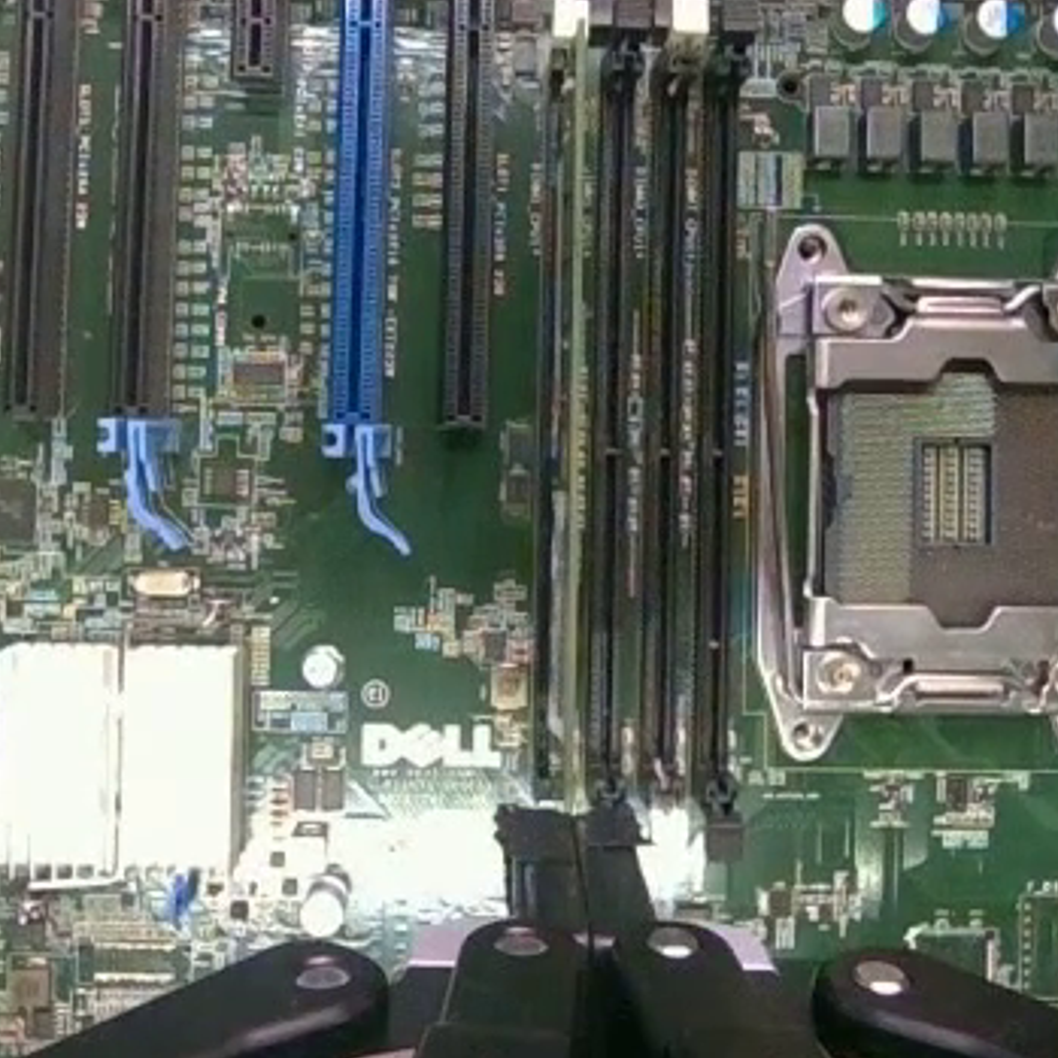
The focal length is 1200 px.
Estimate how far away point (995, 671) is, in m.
0.228
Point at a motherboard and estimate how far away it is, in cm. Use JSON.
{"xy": [559, 277], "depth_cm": 23.2}
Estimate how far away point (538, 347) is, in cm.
23.2
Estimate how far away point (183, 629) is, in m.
0.228
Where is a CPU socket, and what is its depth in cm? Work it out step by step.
Pixel: (971, 565)
Edge pixels: (963, 709), (968, 282)
Span in the image = √((968 - 963)² + (709 - 282)²) = 427 px
Real span ≈ 8.2 cm
Distance = focal length × real span / span in the image = 1200 × 8.2 / 427 = 23.0 cm
